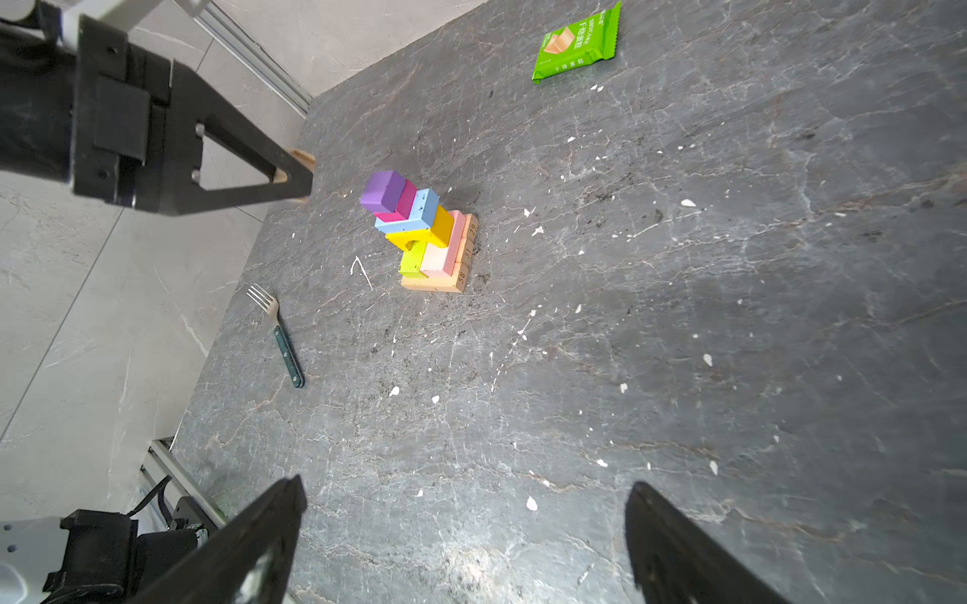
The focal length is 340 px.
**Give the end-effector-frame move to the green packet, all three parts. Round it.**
right 12 cm / up 15 cm / forward 34 cm

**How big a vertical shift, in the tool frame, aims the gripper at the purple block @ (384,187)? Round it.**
up 4 cm

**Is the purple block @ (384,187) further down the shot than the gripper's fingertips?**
no

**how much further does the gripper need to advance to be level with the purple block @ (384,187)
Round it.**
22 cm

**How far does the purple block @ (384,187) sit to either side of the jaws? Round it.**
left 6 cm

